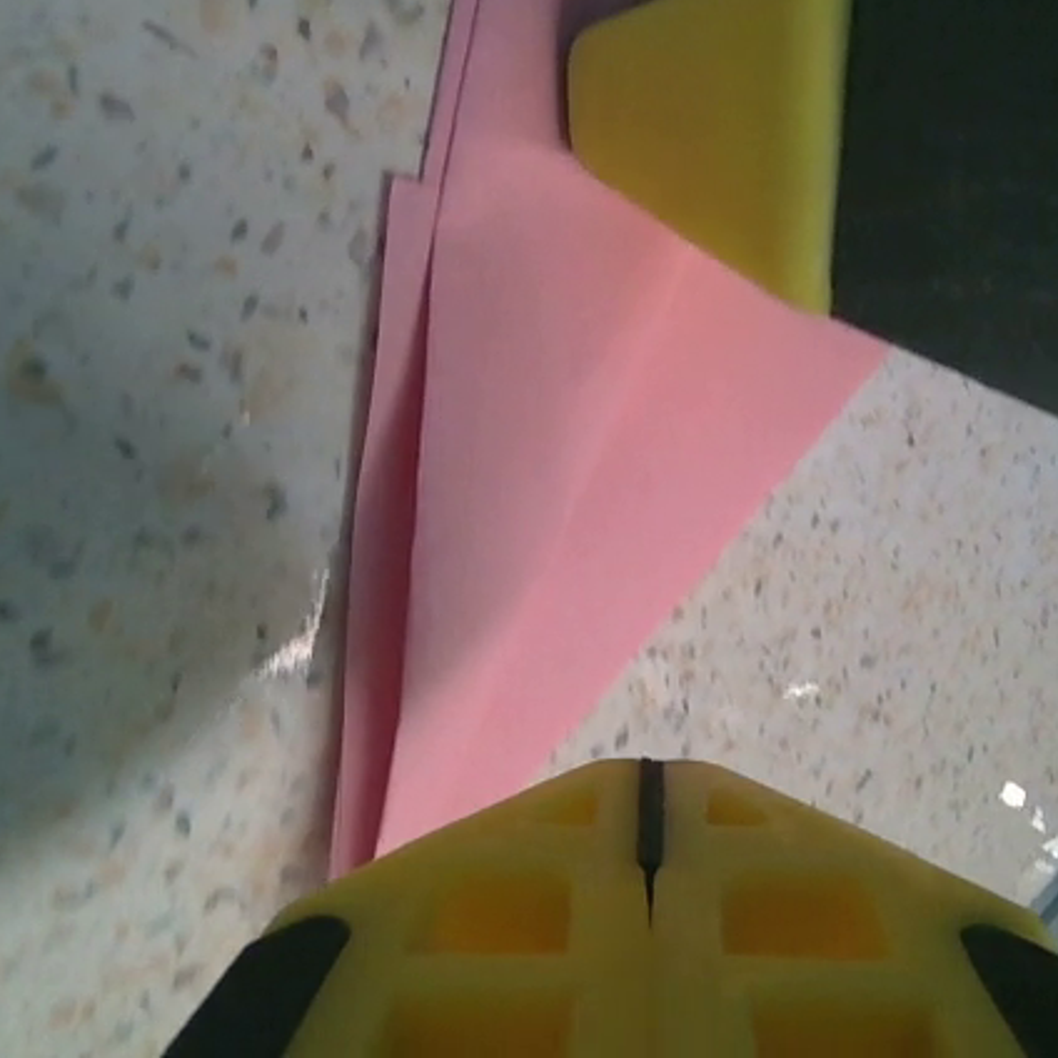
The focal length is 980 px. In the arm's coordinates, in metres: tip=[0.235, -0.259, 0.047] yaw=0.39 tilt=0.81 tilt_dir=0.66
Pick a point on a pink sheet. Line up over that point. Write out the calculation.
Pink sheet: at (592, 407)
Spot straight below the gripper: (435, 676)
Error right in the picture ≈ 0.025 m
Error up in the picture ≈ 0.030 m
Picture right, in the arm's axes = (cos(yaw), sin(yaw)) = (cos(0.39), sin(0.39)) = (0.925, 0.380)
Picture up, in the arm's axes = (-sin(yaw), cos(yaw)) = (-0.380, 0.925)
Move = error right * picture right + error up * picture up = 0.025 * (0.925, 0.380) + 0.030 * (-0.380, 0.925) = (0.012, 0.037) m
Goal = tip + move = (0.235, -0.259) + (0.012, 0.037) = (0.247, -0.222) m
Distance to move = sqrt(0.012^2 + 0.037^2) = 0.039 m
Lined up to begin with (within 0.02 m)? 0.039 >= 0.02, so no
